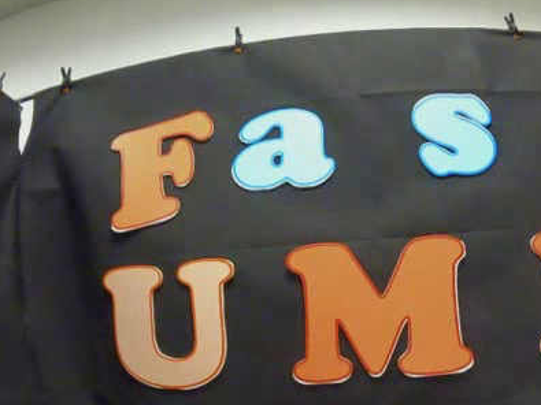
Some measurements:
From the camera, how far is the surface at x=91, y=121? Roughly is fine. Approximately 1.14 m
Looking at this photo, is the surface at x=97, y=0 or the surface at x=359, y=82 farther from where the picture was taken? The surface at x=97, y=0
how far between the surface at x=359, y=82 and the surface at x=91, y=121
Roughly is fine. Approximately 0.72 m
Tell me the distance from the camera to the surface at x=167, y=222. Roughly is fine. Approximately 0.96 m
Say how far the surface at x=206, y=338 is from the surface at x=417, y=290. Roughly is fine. Approximately 0.44 m
